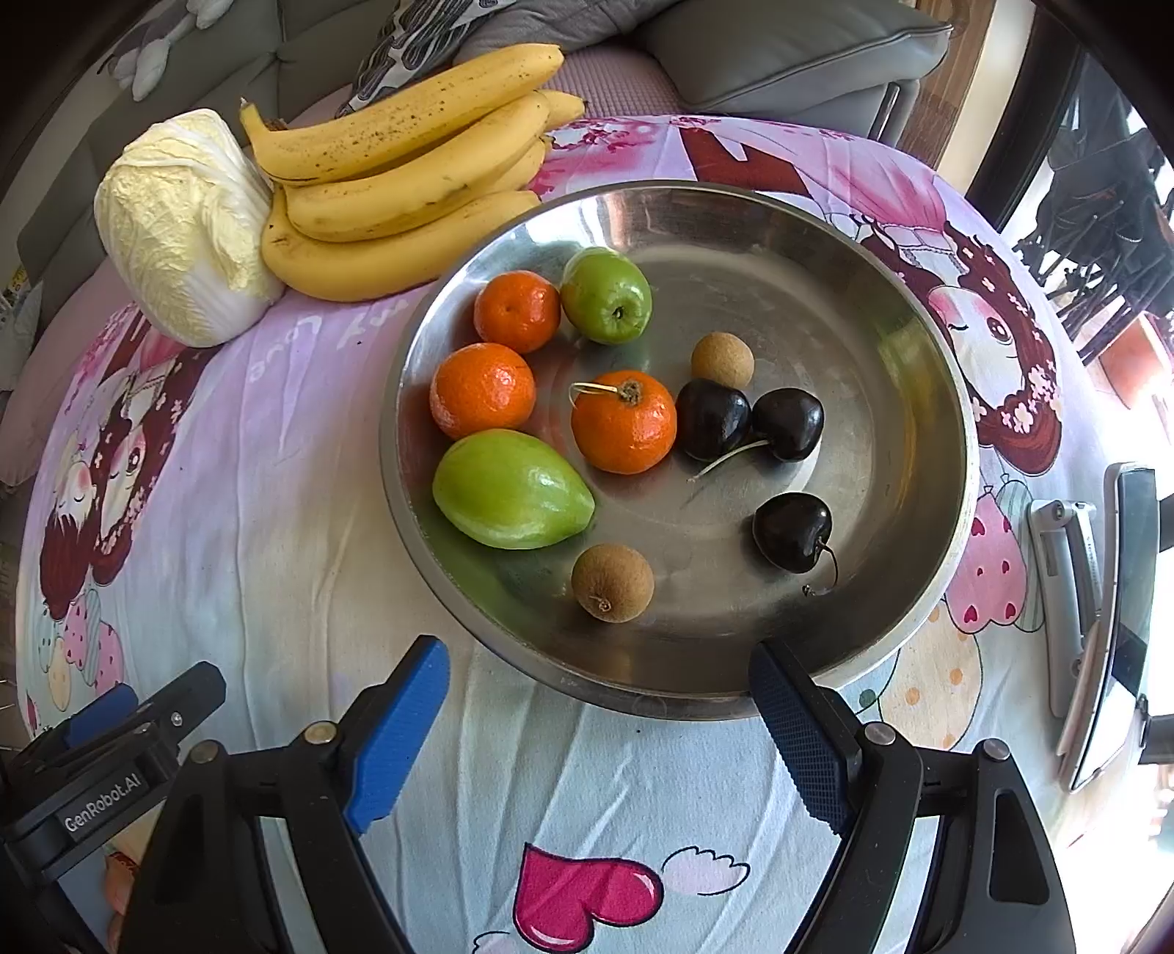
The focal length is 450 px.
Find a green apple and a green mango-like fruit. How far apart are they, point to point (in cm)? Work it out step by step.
Green apple: pixel (605, 293), depth ≈ 15.9 cm
Green mango-like fruit: pixel (503, 488), depth ≈ 14.0 cm
Gap across the image ≈ 8.4 cm
Depth gap = 15.9 - 14.0 = 1.9 cm
Total distance = √(gap across the image² + depth gap²) = √(8.4² + 1.9²) = 8.6 cm
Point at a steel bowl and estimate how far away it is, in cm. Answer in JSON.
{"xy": [752, 266], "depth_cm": 19.5}
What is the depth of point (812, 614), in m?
0.146
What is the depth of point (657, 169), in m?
0.235
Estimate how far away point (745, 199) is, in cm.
17.6
